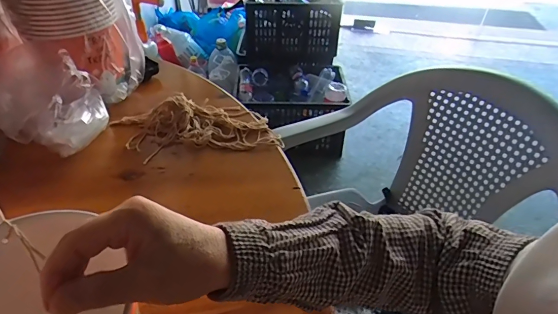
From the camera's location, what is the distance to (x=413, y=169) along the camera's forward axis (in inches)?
37.55

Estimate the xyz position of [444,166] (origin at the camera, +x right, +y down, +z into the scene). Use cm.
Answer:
(37.4, 2.0, 89.7)

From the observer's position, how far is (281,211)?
1.663 feet

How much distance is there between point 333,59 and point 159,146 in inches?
58.77

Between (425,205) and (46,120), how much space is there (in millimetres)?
821

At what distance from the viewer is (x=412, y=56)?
271.7 centimetres

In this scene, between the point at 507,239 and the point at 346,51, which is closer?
the point at 507,239

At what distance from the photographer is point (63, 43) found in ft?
1.93

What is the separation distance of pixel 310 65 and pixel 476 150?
1180 mm

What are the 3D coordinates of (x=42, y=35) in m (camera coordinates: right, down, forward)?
(-0.370, -0.190, 0.577)

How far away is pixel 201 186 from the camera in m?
0.53

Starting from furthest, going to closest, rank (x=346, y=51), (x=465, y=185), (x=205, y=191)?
(x=346, y=51) → (x=465, y=185) → (x=205, y=191)

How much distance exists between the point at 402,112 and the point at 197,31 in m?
1.31

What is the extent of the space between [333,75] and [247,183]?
126.1cm

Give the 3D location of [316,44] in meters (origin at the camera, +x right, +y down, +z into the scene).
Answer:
(0.174, -0.529, 1.813)

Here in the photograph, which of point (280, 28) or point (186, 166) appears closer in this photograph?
point (186, 166)

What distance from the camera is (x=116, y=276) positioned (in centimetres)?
22.6

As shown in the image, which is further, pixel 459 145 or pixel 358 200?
pixel 358 200

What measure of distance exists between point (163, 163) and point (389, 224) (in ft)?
1.15

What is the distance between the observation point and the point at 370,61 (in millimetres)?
2543

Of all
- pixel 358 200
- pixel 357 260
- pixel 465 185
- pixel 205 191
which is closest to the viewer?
pixel 357 260

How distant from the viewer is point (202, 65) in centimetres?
181.7

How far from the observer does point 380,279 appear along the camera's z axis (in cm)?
32.2
